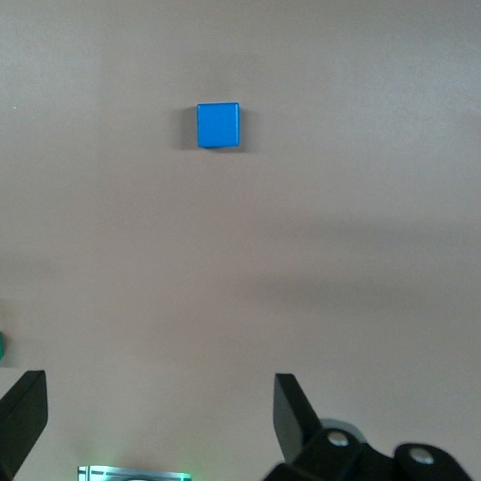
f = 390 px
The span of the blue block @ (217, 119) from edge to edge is 5.0 cm.
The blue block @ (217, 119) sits 45.2 cm from the camera.
